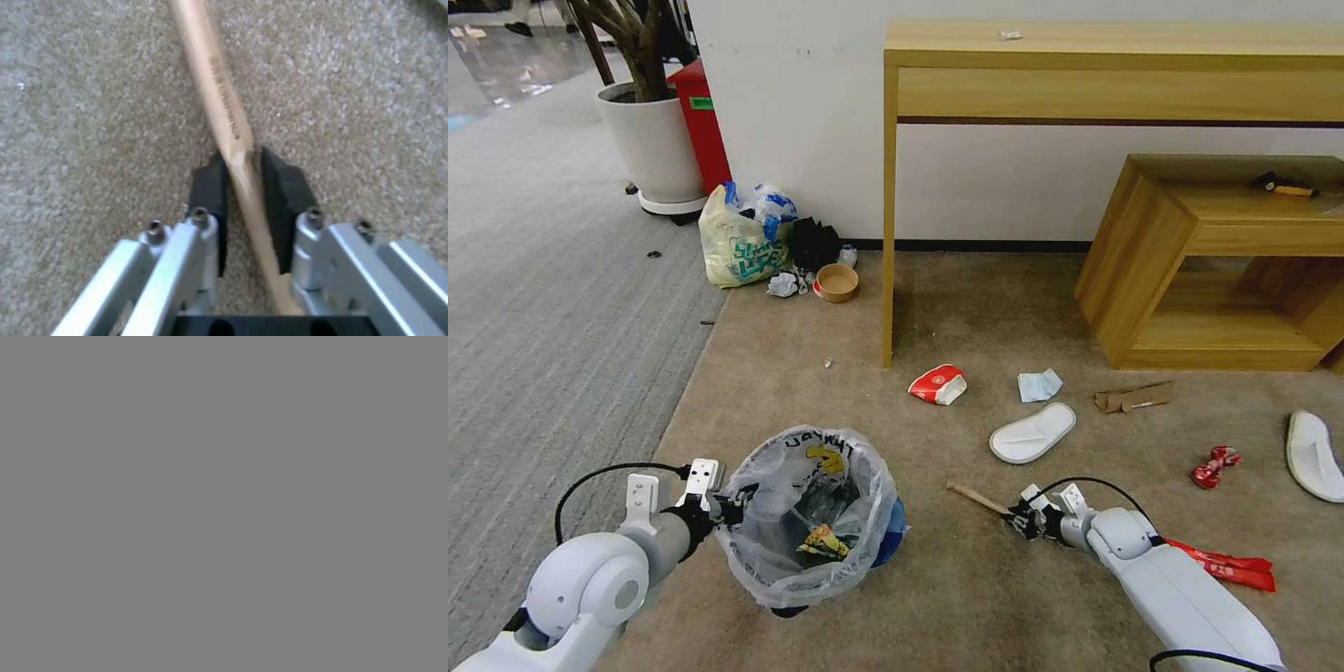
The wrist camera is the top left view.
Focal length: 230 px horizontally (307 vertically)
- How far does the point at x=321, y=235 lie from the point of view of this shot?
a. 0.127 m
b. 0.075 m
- b.
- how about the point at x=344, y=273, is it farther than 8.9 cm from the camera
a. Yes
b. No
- b.
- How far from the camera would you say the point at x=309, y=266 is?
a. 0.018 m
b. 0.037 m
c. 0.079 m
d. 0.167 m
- c.
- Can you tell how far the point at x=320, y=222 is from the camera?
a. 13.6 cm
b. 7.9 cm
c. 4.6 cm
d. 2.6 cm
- b.
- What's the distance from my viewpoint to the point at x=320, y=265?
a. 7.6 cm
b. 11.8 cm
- a.
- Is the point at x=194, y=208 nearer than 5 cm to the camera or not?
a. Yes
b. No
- b.
